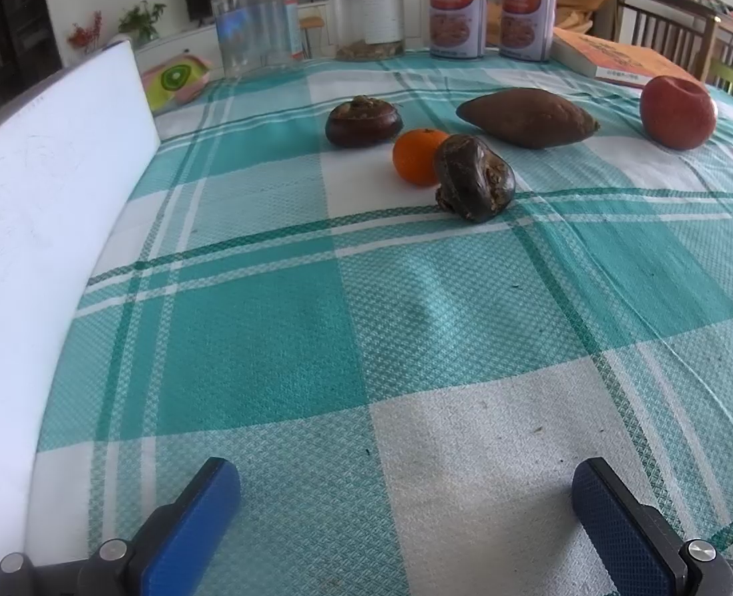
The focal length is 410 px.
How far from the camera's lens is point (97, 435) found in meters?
0.122

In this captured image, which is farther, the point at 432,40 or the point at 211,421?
the point at 432,40

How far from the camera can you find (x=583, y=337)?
0.133 metres

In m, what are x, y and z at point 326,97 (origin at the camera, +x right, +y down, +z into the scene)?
(-0.036, -0.171, 0.320)

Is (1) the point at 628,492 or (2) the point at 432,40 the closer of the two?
(1) the point at 628,492

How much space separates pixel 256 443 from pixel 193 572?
1.92 inches

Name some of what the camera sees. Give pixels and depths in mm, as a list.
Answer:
- orange book (619,64): 355 mm
- red apple (677,111): 223 mm
- brown sweet potato (529,117): 218 mm
- green-checked tablecloth (420,332): 141 mm

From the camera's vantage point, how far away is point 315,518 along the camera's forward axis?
0.101 meters

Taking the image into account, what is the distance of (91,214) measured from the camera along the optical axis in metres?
0.194

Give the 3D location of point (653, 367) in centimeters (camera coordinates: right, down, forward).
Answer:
(10.3, 2.3, 12.1)

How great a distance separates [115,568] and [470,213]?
0.575 ft

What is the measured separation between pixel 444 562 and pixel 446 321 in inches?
3.20

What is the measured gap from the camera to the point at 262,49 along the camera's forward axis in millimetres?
376

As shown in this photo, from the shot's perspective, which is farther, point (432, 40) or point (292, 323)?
point (432, 40)

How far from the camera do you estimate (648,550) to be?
0.055 m

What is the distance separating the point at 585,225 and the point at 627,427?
0.106 m

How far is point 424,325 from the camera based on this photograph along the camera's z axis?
143 millimetres

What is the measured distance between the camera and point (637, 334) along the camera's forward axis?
0.432 feet
